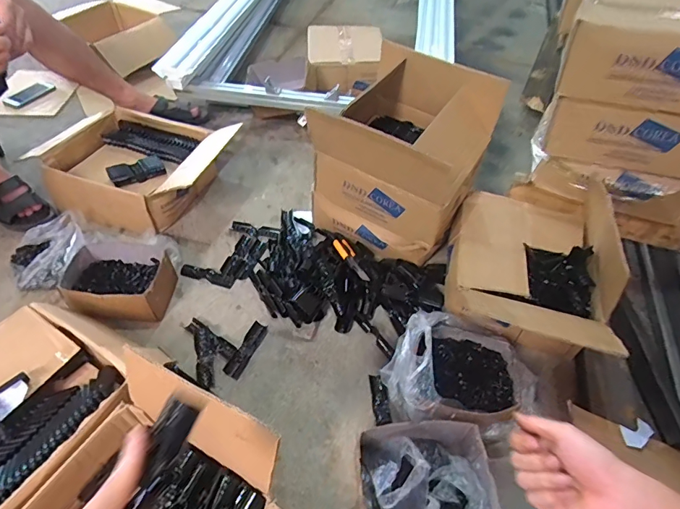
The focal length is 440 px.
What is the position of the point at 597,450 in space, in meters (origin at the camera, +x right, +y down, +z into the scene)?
(0.253, 0.193, 0.434)

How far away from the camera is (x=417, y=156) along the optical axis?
2.515 ft

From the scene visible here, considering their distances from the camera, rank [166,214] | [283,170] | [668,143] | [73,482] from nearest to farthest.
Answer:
[73,482]
[668,143]
[166,214]
[283,170]

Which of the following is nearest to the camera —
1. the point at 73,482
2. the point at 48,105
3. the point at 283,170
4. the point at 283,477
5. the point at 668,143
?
the point at 73,482

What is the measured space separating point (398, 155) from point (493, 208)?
0.341 metres

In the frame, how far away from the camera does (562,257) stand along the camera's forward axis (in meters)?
0.932

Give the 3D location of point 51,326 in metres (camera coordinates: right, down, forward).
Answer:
(-0.526, 0.131, 0.805)

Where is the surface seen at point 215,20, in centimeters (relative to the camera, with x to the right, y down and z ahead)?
(-41.2, -77.7, 146.3)

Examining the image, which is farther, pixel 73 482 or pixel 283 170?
pixel 283 170

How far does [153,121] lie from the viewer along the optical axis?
124.4cm

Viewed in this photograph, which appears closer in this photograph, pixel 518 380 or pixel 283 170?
pixel 518 380

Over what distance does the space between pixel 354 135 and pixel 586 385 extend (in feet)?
2.215

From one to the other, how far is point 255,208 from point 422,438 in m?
0.714

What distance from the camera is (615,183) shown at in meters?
0.920

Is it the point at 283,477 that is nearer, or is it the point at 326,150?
the point at 283,477

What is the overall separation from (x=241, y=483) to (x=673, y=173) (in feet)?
3.332

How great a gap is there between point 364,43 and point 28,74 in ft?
4.124

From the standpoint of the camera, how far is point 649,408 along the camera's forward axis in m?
0.849

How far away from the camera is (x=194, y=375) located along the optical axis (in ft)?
2.847

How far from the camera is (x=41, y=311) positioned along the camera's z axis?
0.814 m

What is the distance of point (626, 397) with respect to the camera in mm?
866

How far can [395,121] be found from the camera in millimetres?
1066

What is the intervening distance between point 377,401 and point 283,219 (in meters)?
0.538
